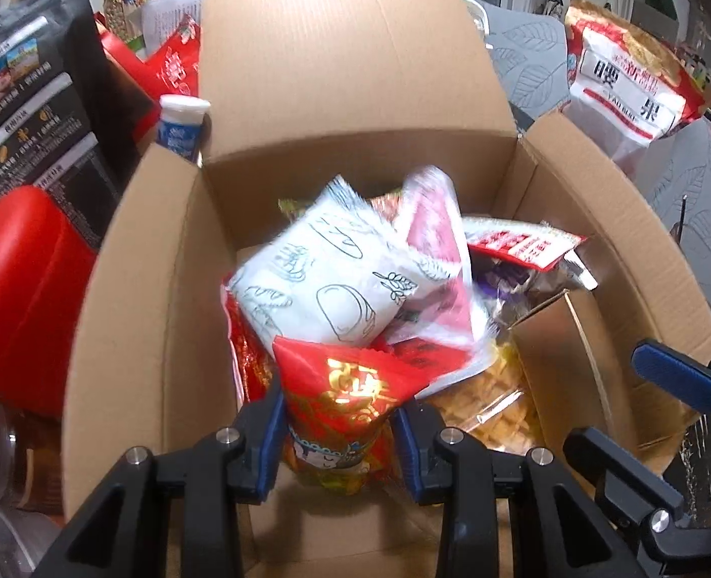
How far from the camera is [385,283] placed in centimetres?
12.4

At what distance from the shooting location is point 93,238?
0.155m

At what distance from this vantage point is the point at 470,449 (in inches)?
2.78

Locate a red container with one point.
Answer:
[19, 298]

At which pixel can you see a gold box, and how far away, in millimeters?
(560,349), 136 millimeters

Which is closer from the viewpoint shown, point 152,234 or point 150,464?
point 150,464

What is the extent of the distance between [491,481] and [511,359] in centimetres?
9.7

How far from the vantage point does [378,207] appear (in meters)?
0.190

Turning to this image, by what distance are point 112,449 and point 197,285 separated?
9.9 centimetres

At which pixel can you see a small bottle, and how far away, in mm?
(181, 126), 148 mm

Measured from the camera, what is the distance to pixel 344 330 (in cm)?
11.9

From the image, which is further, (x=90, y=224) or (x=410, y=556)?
(x=90, y=224)

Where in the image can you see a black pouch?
(19, 106)

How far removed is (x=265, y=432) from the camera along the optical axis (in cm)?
7.9

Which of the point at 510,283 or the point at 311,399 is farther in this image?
the point at 510,283

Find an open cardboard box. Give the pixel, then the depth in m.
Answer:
(146, 283), 0.108 m

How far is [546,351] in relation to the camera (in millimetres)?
140

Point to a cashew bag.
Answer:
[626,91]

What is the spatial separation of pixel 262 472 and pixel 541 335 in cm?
14.6

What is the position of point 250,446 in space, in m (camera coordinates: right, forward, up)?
(-0.028, 0.073, -0.043)

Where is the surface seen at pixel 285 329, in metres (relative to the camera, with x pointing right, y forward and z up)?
(-0.027, 0.119, -0.016)

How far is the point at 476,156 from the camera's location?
211mm

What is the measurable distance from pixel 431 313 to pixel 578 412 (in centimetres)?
10.0
